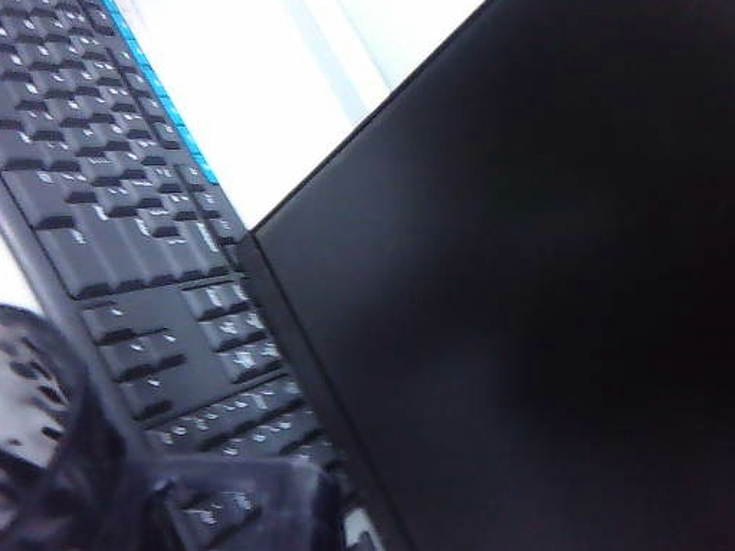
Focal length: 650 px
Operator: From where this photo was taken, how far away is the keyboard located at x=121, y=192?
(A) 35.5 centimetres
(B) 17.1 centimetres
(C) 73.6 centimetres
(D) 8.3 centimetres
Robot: (A) 35.5 centimetres
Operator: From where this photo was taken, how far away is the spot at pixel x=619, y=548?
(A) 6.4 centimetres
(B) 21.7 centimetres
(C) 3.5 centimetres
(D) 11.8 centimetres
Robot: (B) 21.7 centimetres
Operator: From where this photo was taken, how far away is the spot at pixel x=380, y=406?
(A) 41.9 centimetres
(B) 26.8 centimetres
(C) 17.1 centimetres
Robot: (B) 26.8 centimetres
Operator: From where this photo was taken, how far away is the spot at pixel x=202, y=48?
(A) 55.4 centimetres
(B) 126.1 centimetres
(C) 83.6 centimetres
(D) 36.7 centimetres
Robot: (A) 55.4 centimetres
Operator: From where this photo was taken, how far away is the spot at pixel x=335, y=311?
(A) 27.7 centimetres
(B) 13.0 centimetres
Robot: (A) 27.7 centimetres
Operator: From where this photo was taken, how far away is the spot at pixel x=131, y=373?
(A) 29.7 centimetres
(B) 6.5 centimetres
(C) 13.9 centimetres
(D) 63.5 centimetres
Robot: (A) 29.7 centimetres
